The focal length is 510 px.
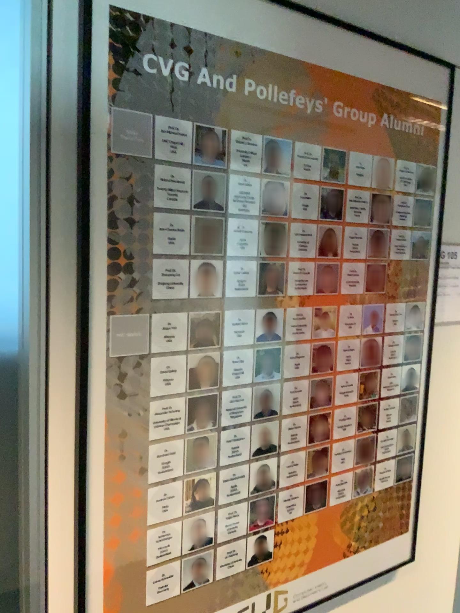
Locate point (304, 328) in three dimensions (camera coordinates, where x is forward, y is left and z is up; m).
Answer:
(1.10, -0.16, -0.06)

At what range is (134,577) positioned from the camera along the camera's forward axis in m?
0.94

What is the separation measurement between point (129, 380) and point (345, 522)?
0.69m

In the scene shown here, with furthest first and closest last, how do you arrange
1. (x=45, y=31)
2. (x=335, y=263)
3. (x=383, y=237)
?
1. (x=383, y=237)
2. (x=335, y=263)
3. (x=45, y=31)

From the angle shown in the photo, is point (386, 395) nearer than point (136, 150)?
No

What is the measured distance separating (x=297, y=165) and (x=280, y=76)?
6.7 inches

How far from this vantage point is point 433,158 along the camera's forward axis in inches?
49.8

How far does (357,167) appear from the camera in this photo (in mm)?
1129

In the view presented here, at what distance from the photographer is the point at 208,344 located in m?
0.97

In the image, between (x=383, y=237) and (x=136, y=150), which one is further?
(x=383, y=237)

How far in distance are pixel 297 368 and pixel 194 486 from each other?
0.32 meters

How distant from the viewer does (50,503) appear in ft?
2.83

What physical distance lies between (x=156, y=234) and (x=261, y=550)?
0.71 metres

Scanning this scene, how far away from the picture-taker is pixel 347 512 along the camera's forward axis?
1.23m

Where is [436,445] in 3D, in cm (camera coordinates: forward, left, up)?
(143, -58, -41)

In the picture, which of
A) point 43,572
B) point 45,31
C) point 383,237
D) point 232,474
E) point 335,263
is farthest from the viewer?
point 383,237

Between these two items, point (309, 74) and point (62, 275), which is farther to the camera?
point (309, 74)

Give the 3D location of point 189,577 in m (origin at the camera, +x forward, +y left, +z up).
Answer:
(1.00, 0.08, -0.54)

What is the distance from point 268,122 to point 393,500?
99cm

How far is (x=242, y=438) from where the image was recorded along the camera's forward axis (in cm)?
103

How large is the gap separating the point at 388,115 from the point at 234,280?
21.7 inches

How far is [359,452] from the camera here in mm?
1233

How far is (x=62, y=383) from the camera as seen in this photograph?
2.80ft
